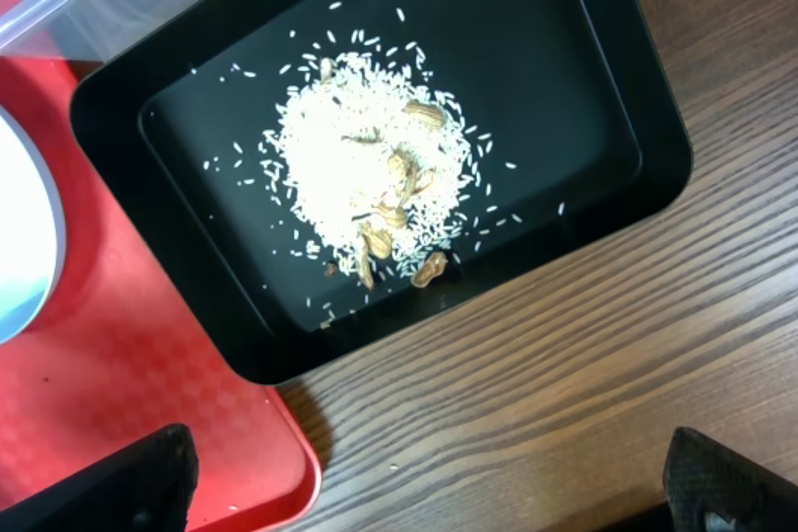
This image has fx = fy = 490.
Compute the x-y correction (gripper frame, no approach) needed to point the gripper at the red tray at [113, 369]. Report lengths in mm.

217 left, 129 down

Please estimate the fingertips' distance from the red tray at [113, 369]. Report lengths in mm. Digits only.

322

